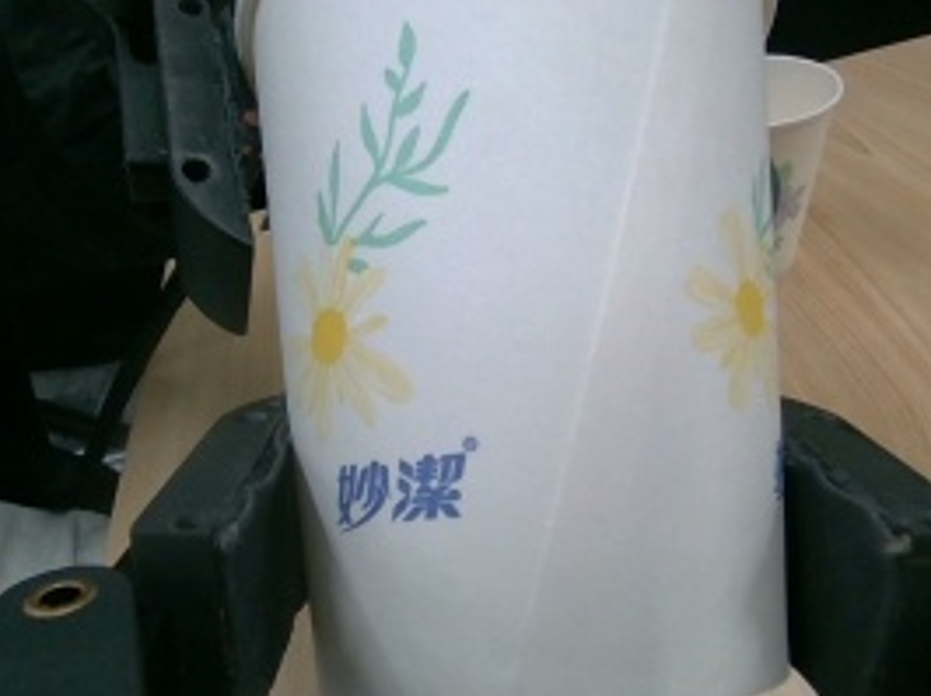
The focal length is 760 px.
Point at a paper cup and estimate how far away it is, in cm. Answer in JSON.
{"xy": [519, 225], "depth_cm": 6.9}
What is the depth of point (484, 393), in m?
0.070
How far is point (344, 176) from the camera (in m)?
0.073
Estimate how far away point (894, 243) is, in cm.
34.8
